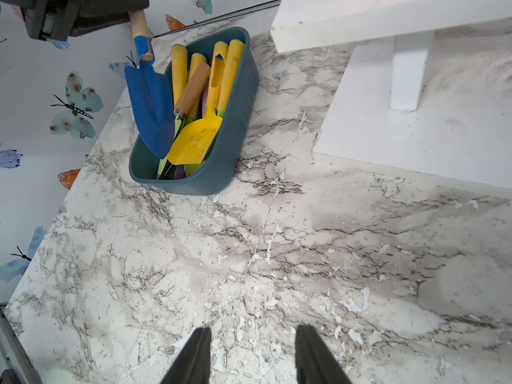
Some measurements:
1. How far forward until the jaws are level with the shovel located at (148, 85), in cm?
Estimated 22.4 centimeters.
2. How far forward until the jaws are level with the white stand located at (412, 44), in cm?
Estimated 15.9 centimeters.
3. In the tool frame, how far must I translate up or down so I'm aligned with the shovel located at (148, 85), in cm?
Shift 8.5 centimeters up.
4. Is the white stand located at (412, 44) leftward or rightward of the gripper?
For the white stand located at (412, 44), it's right.
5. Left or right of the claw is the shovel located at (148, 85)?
My answer: left.
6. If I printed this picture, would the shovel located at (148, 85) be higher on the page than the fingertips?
Yes.
